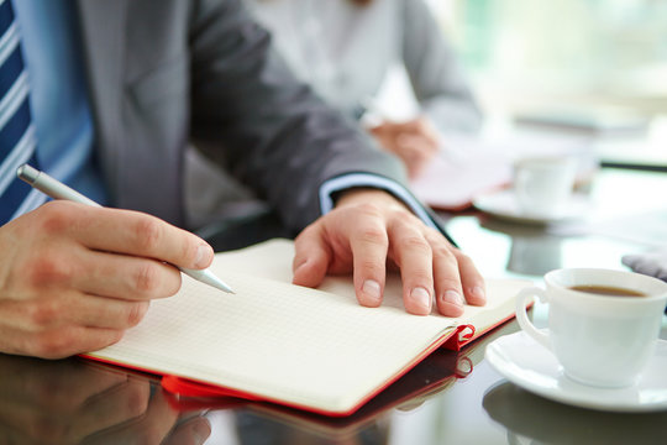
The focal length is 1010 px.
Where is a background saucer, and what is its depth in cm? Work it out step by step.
Pixel: (515, 214)
Endpoints: (474, 205), (588, 210)
Apparent size = √((588 - 474)² + (210 - 205)²) = 114 px
Actual size ≈ 12.8 cm
Depth = focal length · actual size / apparent size = 1010 · 12.8 / 114 = 113.4 cm
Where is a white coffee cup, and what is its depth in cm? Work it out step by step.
Pixel: (544, 184)
Endpoints: (519, 208), (571, 157)
Apparent size = √((571 - 519)² + (208 - 157)²) = 73 px
Actual size ≈ 8.1 cm
Depth = focal length · actual size / apparent size = 1010 · 8.1 / 73 = 112.1 cm
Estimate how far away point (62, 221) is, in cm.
69.7
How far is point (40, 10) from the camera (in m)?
1.055
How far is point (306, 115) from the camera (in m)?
1.166
